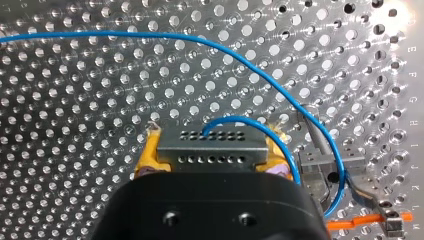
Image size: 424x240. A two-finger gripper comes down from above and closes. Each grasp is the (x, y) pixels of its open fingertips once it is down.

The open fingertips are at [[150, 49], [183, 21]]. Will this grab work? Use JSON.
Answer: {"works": false, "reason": "slips"}

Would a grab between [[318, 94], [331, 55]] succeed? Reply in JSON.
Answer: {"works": false, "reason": "misses"}

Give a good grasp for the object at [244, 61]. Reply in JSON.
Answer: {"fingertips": [[163, 52], [168, 18]]}

